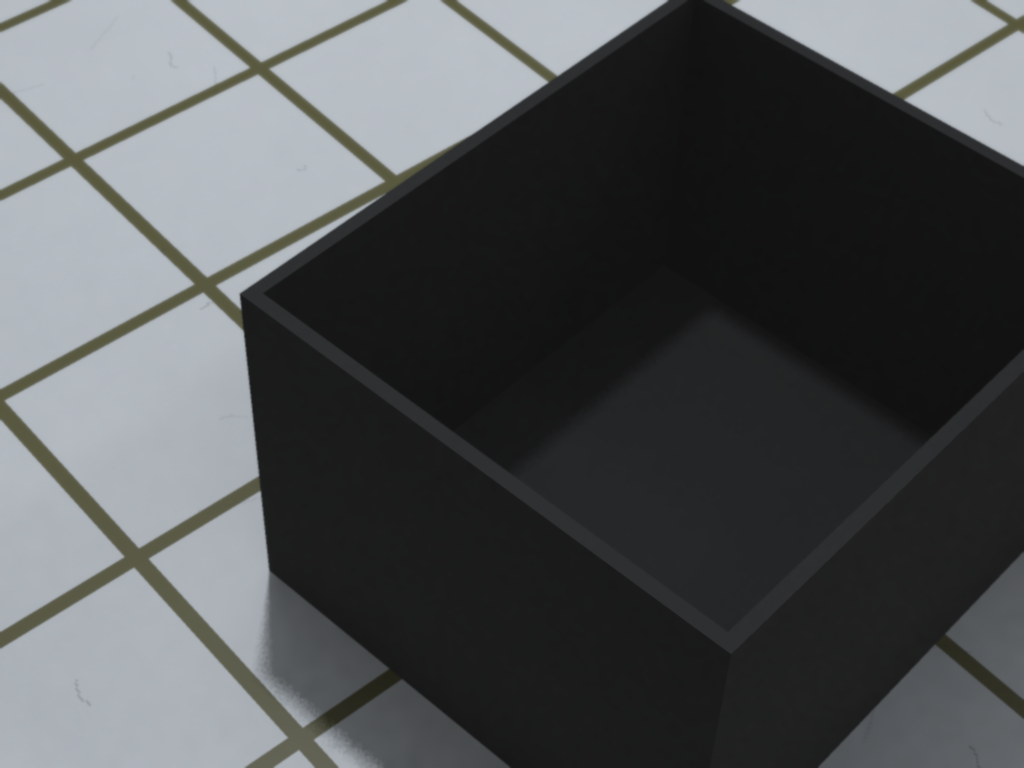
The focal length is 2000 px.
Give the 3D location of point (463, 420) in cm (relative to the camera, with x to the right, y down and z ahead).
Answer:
(-1.0, 0.8, 42.1)

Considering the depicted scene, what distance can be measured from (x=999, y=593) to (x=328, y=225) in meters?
0.174

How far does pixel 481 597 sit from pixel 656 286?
5.15 inches

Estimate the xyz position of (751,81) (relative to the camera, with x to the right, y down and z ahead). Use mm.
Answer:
(48, -61, 402)

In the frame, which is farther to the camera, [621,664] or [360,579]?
[360,579]

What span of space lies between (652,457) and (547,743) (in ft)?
0.273

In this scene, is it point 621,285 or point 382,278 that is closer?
point 382,278

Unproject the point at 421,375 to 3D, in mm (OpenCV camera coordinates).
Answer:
(-18, -2, 397)

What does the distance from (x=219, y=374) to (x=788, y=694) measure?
16.0cm

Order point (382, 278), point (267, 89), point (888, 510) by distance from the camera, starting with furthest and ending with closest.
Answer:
point (267, 89) → point (382, 278) → point (888, 510)

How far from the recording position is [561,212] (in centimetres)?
40.5

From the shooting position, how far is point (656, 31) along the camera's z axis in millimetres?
396

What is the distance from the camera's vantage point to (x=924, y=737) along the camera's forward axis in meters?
0.376

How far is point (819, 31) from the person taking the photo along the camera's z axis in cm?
51.9

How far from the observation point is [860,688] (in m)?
0.364

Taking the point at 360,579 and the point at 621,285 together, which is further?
the point at 621,285

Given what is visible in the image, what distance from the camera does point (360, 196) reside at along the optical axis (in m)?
0.473

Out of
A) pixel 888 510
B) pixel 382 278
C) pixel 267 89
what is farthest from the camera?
pixel 267 89

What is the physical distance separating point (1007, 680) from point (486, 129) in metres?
0.145

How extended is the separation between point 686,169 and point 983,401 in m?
0.121

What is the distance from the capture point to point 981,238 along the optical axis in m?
0.381

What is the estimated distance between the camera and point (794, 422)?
0.424m

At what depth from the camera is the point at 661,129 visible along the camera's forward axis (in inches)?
16.50
